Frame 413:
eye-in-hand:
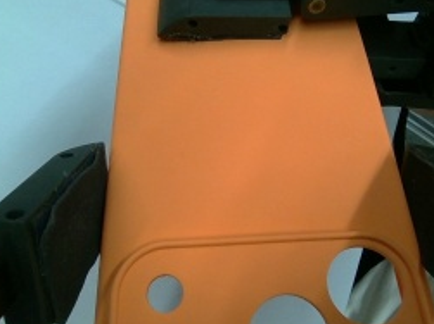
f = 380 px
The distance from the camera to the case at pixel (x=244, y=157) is 9.3 centimetres.
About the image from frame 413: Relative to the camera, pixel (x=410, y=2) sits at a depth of 10.7 centimetres.
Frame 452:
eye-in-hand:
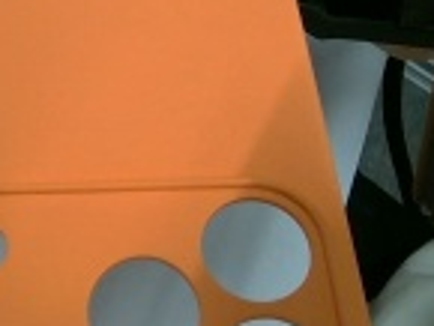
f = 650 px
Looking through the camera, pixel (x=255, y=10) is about 13.3 centimetres away.
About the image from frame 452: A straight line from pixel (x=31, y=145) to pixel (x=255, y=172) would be 4.0 centimetres long.
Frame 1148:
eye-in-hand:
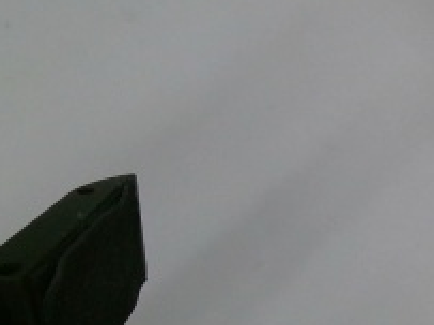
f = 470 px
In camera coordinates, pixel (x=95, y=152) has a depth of 25.7 centimetres.
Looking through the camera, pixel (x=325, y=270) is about 23.3 centimetres away.
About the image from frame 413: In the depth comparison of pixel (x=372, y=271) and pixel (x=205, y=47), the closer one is pixel (x=205, y=47).
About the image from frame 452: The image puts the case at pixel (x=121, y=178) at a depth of 11.2 centimetres.
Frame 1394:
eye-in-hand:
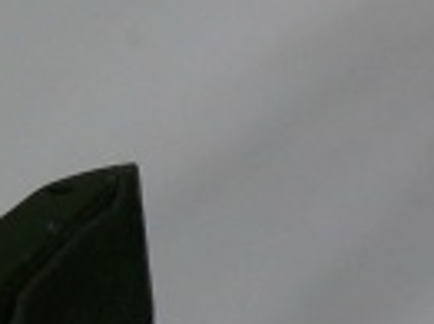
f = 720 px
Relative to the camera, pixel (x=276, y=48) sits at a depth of 32.1 centimetres.
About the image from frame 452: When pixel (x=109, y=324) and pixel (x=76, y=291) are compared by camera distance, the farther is pixel (x=109, y=324).
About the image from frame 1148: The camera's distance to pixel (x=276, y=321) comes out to 22.3 centimetres.
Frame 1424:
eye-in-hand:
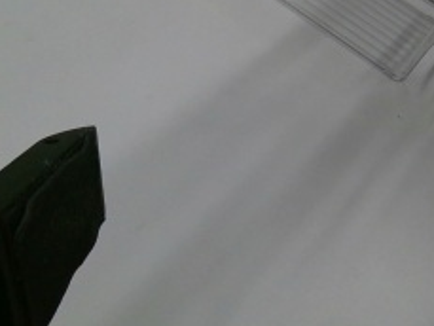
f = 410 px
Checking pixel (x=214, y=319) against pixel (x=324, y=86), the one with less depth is pixel (x=214, y=319).
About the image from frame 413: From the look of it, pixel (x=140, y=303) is 8.0 centimetres from the camera.
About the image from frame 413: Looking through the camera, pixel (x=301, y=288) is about 8.0 centimetres away.
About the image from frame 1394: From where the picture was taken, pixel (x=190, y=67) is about 31.7 centimetres away.
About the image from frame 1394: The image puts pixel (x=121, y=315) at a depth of 9.3 centimetres.
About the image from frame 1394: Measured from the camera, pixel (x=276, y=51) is 32.0 centimetres away.
